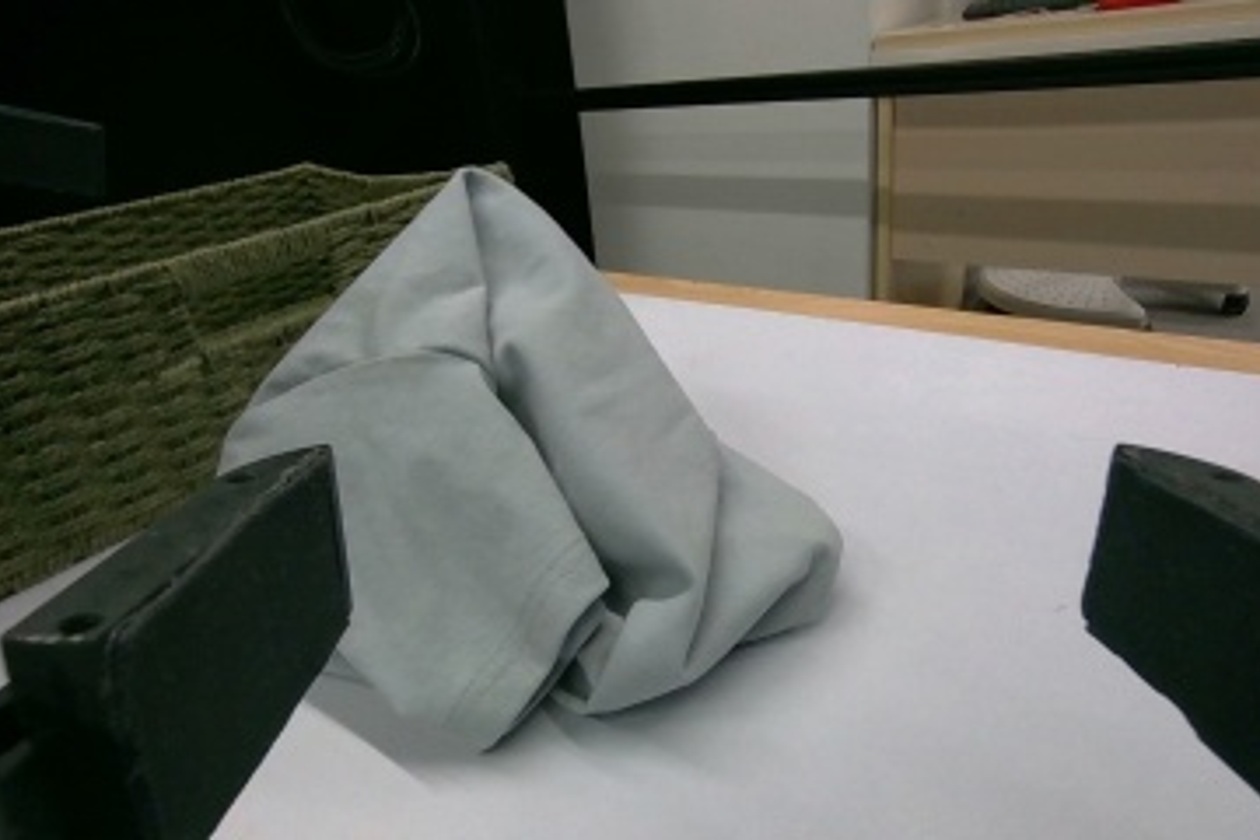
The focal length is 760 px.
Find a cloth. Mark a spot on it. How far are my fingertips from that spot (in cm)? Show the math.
Where the fingertips would meet: at (706, 463), depth ≈ 11.2 cm
Cloth: at (554, 474), depth ≈ 24.5 cm
Forward = object depth − fingertip depth = 24.5 − 11.2 = 13.3 cm
Right of the fingertips ≈ -3.8 cm
Down from the fingertips ≈ 1.1 cm
Distance = √(forward² + right² + down²) = √(13.3² + (-3.8)² + 1.1²) = 13.9 cm
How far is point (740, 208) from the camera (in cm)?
166.2
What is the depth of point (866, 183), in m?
1.50
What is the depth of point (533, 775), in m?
0.22
